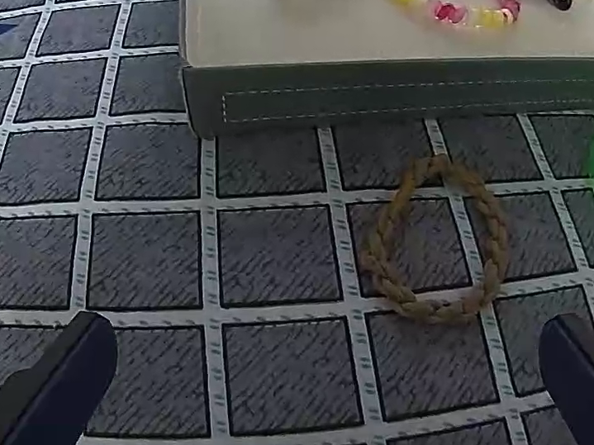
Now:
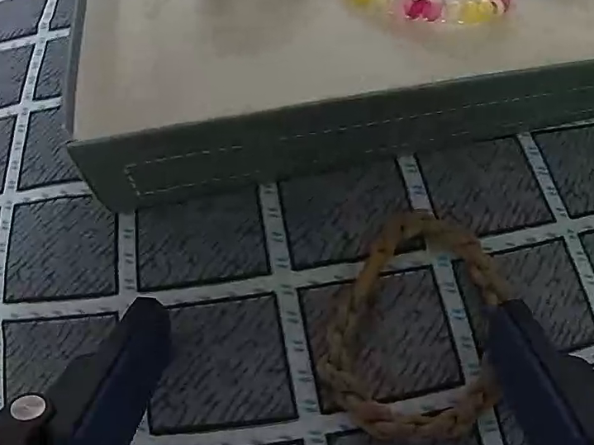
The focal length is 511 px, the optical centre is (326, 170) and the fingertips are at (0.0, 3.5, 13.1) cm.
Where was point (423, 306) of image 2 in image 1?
[441, 225]
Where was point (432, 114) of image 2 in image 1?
[454, 84]
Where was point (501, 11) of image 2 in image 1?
[510, 21]
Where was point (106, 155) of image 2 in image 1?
[212, 82]
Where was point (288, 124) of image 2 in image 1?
[351, 76]
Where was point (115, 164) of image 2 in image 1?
[216, 91]
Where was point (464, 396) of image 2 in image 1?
[471, 294]
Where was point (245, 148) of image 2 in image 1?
[316, 91]
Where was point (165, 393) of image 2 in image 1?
[235, 275]
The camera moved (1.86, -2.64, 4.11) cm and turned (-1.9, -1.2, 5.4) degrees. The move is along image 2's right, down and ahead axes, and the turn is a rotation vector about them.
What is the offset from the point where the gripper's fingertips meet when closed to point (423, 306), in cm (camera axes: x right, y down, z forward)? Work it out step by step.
In image 1: (441, 225)
Lens distortion: small
With the camera's turn undone = (441, 225) rotated by (1.9, 1.2, -5.4) degrees = (456, 197)
Shift in y = 197 - 306 = -109 px
Pixels from centre = 197 - 170 = 27 px
Depth = (focal length × move down - pixels from centre × move ahead) / shift = (511 × (-2.64) - 27 × 4.11) / (-109) = (-1349.04 - 110.97) / (-109) = -1460.01 / (-109) = 13.4 cm
Right of the camera = (x - centre x) × depth / focal length = (423 - 326) × 13.4 / 511 = 2.5 cm
Down from the camera = (y - centre y) × depth / focal length = (306 - 170) × 13.4 / 511 = 3.6 cm
Offset = (right, down, depth) - fingertips = (2.5, 3.6, 13.4) - (0.0, 3.5, 13.1) = (2.5, 0.1, 0.3) cm
If I closed now, would that point be between the fingertips? maybe
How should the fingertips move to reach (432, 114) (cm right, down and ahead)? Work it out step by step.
In image 1: (454, 84)
Lens distortion: small
With the camera's turn undone = (454, 84) rotated by (1.9, 1.2, -5.4) degrees = (457, 54)
Shift in y = 54 - 114 = -60 px
Pixels from centre = 54 - 170 = -116 px
Depth = (focal length × move down - pixels from centre × move ahead) / shift = (511 × (-2.64) - (-116) × 4.11) / (-60) = (-1349.04 - (-476.76)) / (-60) = -872.28 / (-60) = 14.5 cm
Right of the camera = (x - centre x) × depth / focal length = (432 - 326) × 14.5 / 511 = 3.0 cm
Down from the camera = (y - centre y) × depth / focal length = (114 - 170) × 14.5 / 511 = -1.6 cm
Offset = (right, down, depth) - fingertips = (3.0, -1.6, 14.5) - (0.0, 3.5, 13.1) = (3.0, -5.1, 1.4) cm
If I closed now, would that point be between the fingertips? no
